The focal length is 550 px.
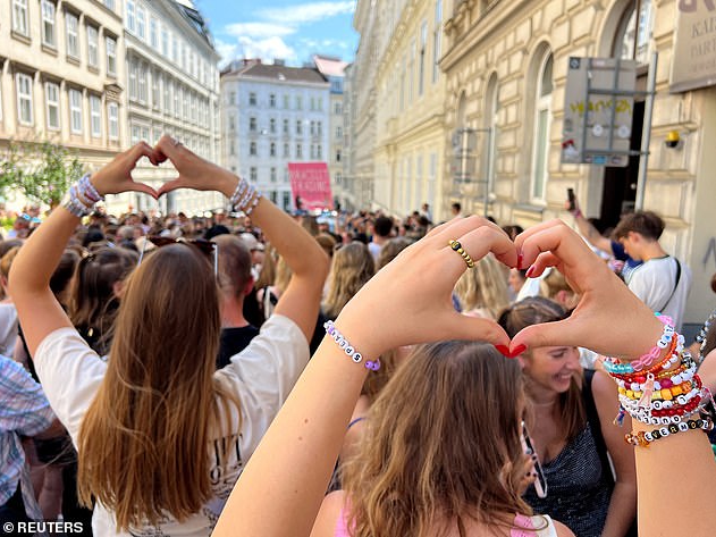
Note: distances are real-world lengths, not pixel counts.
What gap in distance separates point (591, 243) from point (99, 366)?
4538 mm

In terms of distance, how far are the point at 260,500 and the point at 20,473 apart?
79.4 inches

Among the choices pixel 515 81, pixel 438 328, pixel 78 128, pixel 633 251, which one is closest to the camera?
pixel 438 328

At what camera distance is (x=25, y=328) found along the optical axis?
1826 mm

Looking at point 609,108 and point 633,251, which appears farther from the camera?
point 609,108

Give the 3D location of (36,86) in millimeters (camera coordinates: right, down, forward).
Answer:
(-12274, -6940, 21051)

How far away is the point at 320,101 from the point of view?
7093 cm

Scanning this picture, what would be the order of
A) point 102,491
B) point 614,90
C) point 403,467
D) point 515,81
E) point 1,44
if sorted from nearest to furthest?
point 403,467 < point 102,491 < point 614,90 < point 515,81 < point 1,44

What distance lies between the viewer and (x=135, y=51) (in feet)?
98.3

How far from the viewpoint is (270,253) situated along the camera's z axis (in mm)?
4781

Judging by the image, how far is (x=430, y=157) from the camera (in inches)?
716

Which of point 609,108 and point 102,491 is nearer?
point 102,491

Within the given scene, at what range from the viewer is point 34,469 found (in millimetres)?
2826

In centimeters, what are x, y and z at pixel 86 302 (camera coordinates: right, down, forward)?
(-146, 18, 298)

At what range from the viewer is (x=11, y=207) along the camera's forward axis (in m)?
18.3

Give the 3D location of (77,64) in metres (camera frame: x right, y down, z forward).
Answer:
(-12.26, -8.94, 24.10)

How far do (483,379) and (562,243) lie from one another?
67 cm

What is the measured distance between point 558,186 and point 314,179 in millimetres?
7744

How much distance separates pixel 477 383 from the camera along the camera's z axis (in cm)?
143

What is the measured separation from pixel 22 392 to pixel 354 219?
1504 cm

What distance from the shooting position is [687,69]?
475cm

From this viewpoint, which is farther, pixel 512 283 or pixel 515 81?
pixel 515 81

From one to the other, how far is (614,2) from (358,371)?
6910 mm
